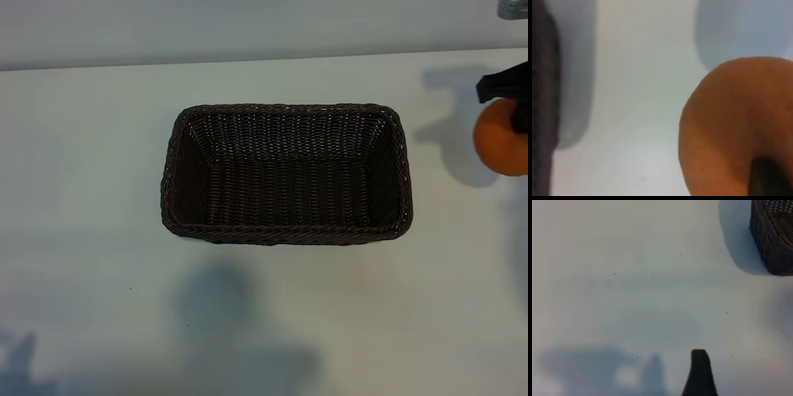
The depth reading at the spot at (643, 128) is 237 mm.
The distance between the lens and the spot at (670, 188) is 247 mm.
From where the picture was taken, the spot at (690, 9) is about 216 mm away.
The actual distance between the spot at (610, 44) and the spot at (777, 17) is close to 146 mm.
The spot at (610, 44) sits 227 mm from the camera.
